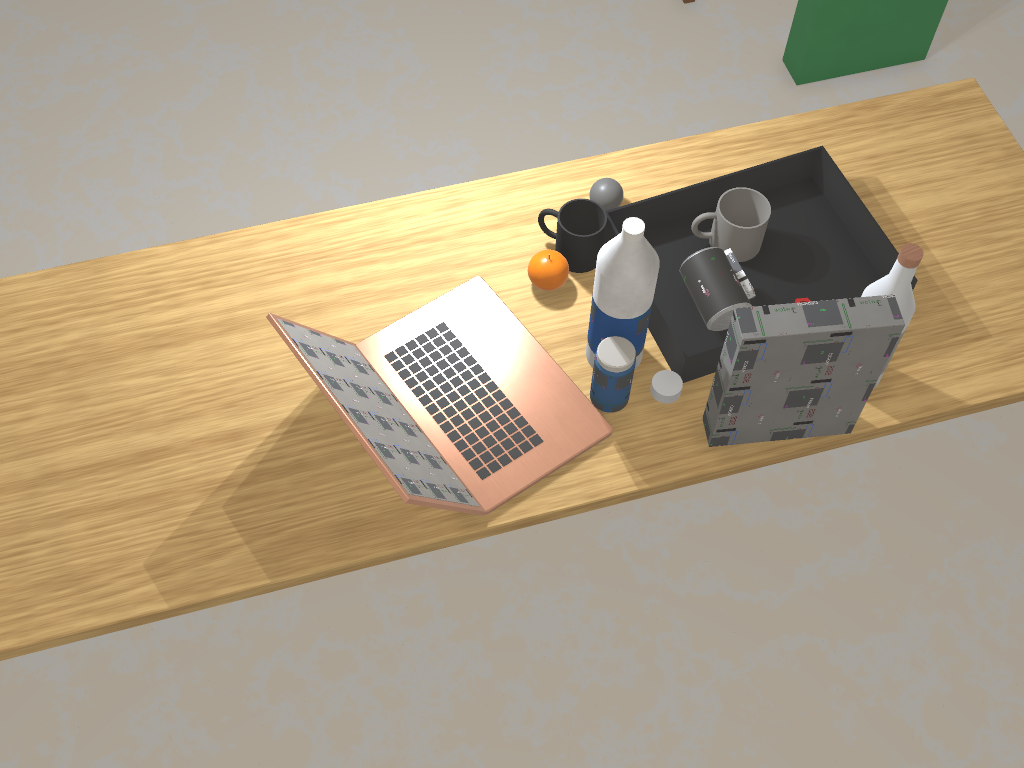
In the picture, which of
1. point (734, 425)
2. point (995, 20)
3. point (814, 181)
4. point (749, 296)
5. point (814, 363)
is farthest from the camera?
point (995, 20)

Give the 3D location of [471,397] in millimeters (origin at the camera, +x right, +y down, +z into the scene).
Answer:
(-61, 20, 1857)

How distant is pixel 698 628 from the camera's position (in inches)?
93.90

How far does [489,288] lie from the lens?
6.454 feet

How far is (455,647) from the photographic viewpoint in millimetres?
2357

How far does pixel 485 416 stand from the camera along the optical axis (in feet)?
6.04

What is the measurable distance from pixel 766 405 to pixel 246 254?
871 mm

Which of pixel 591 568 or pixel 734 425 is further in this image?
pixel 591 568

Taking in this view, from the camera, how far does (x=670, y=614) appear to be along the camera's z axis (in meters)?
2.40

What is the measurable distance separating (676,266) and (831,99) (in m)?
1.37

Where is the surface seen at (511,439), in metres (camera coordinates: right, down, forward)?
(-0.001, 0.082, 1.821)

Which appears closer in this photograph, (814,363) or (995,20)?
(814,363)

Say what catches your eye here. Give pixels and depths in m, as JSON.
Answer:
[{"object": "cap", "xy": [666, 386], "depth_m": 1.863}, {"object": "ball", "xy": [607, 193], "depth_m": 2.024}]

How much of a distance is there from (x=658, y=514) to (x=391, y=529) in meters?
0.90

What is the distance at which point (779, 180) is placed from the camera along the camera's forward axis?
2084 millimetres

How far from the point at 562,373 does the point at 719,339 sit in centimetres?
25.9

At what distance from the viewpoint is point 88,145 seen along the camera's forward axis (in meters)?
3.02

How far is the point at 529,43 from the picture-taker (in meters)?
3.23
